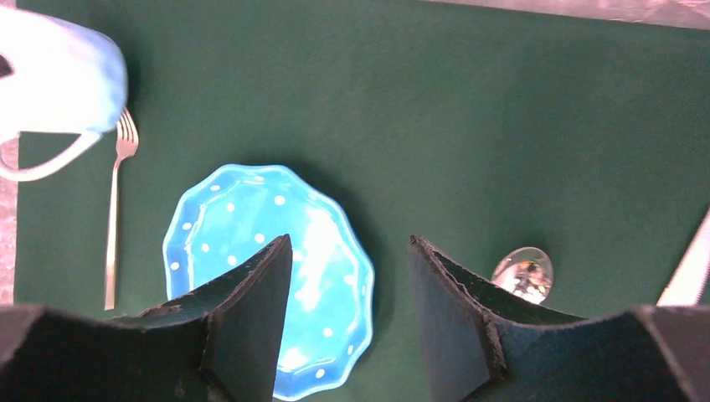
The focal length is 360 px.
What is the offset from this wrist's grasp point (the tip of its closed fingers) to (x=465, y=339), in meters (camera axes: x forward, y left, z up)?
(-0.075, -0.025, -0.012)

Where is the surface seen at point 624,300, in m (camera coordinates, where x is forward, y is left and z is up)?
(0.226, -0.171, -0.062)

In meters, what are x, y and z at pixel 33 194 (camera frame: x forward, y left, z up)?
(0.397, 0.354, 0.008)

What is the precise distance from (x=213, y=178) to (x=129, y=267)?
6.59 inches

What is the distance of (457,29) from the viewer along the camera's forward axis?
23.5cm

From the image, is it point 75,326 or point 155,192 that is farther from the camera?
point 155,192

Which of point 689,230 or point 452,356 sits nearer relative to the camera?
point 452,356

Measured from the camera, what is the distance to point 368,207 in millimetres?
272

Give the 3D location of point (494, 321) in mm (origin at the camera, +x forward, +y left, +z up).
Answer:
(63, -25, -21)

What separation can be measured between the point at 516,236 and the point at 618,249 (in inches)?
2.32

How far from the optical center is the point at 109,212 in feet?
1.201

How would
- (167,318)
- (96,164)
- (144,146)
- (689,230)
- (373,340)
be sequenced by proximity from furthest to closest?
(96,164) → (144,146) → (373,340) → (689,230) → (167,318)

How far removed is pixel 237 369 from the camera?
0.080 meters

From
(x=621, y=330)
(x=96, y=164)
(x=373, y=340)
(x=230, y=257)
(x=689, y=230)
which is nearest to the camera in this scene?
(x=621, y=330)

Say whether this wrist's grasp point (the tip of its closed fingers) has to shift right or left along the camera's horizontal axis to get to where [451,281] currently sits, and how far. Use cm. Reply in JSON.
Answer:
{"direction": "right", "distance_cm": 2.7}

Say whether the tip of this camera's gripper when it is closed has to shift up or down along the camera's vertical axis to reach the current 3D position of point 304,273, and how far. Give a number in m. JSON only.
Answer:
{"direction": "down", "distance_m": 0.041}

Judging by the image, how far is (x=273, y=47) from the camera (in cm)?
27.9

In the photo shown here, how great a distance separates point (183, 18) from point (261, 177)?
15.5 cm

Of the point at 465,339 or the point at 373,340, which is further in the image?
the point at 373,340

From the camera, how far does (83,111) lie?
0.281 meters

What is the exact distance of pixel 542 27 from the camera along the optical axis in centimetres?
21.9

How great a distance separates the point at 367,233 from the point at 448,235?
0.198 ft

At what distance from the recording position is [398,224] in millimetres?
267

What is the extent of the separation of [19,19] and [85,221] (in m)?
0.204

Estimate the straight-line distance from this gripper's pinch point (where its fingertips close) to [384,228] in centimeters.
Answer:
12.4

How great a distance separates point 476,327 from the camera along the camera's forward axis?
2.67 inches

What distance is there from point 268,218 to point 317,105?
0.324ft
